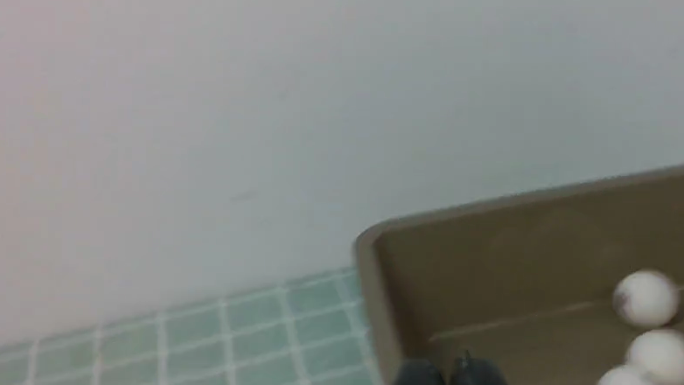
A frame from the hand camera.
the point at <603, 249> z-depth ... 0.547 meters
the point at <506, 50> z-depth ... 0.612 meters
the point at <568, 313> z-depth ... 0.557 meters
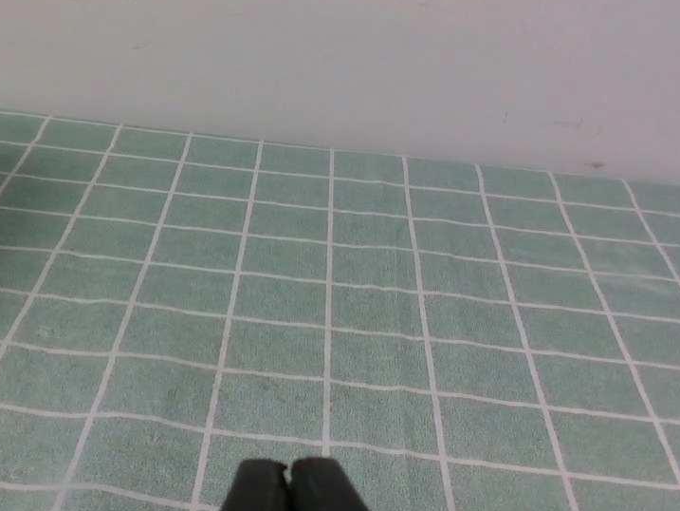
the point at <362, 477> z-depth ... 0.340 meters
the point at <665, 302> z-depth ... 0.480 meters
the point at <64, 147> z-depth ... 0.554 meters
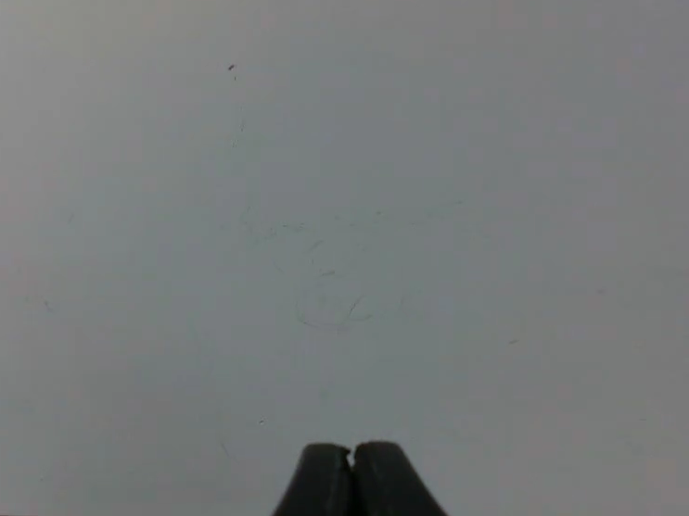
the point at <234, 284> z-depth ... 0.667 meters
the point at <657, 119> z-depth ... 0.570 meters
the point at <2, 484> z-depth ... 0.775 meters
